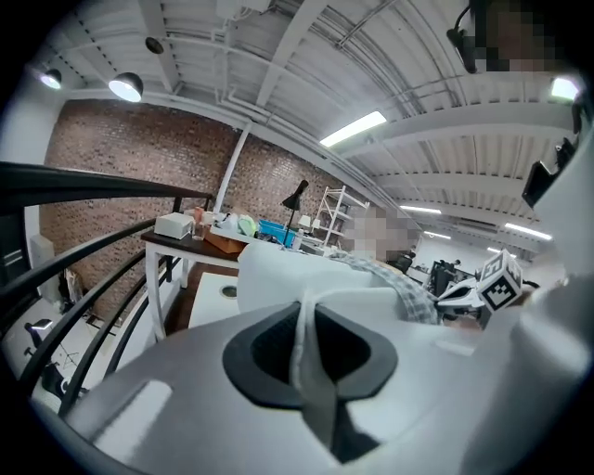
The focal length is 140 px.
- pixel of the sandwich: no sandwich in this image
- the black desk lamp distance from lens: 88 cm
